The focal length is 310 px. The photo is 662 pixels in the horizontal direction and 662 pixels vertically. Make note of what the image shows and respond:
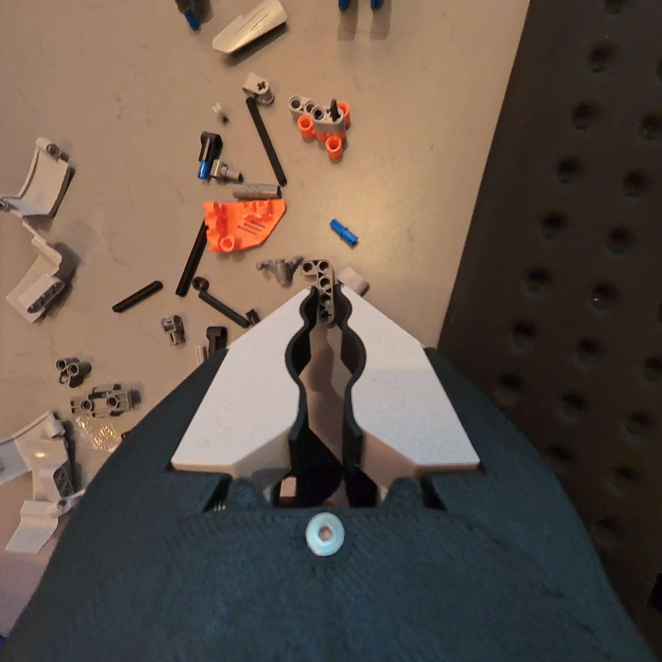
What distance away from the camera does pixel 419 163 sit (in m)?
0.14

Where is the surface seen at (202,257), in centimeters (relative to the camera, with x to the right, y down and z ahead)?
(-6.9, -4.0, 16.4)

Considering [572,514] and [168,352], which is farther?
[168,352]

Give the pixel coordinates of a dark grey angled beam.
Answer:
(323, 290)

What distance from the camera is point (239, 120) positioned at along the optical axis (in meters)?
0.16

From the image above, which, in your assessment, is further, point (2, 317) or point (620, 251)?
point (2, 317)

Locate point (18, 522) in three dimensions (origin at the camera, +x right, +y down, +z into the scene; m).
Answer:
(-0.188, 0.115, 0.187)

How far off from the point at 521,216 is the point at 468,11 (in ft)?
0.34

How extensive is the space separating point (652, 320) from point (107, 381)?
257 mm

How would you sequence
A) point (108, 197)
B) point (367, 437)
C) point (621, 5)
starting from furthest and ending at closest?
point (108, 197) > point (621, 5) > point (367, 437)

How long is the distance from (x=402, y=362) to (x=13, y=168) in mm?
252

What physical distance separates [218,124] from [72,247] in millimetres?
110

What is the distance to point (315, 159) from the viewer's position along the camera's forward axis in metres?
0.15

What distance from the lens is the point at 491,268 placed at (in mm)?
127

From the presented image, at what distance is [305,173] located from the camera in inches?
6.05

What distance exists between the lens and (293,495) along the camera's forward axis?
160 millimetres

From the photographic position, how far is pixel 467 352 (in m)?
0.13

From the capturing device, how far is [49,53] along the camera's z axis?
0.17m
